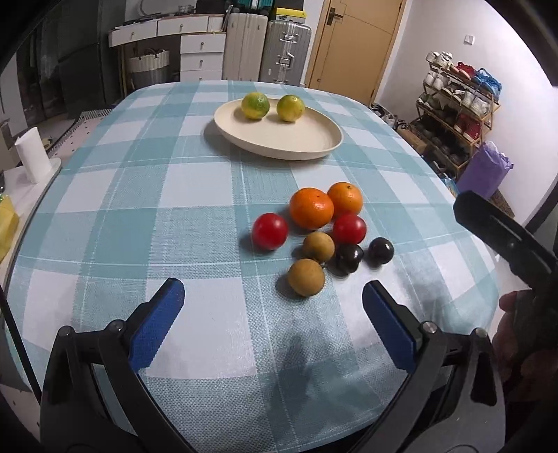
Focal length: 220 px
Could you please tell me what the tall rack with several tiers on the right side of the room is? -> It is a shoe rack filled with shoes.
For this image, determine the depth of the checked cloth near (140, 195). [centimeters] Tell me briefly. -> Relative to the camera, the checked cloth near (140, 195) sits at a depth of 22.3cm.
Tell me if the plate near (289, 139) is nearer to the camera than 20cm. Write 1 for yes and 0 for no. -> 0
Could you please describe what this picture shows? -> A robot or hand-held gripper reaches over a table with a checked cloth, where several round fruits or vegetables lie near a plate holding two more, with suitcases, a door and a shoe rack behind.
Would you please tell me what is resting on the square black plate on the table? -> The plate is actually round and cream-coloured, and two round green items are resting on it.
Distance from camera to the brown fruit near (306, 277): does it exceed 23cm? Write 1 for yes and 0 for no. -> 0
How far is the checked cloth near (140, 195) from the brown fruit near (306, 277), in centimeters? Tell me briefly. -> Straight-line distance, the checked cloth near (140, 195) to the brown fruit near (306, 277): 21.0cm.
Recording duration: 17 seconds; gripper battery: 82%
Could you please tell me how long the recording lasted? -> 17 seconds
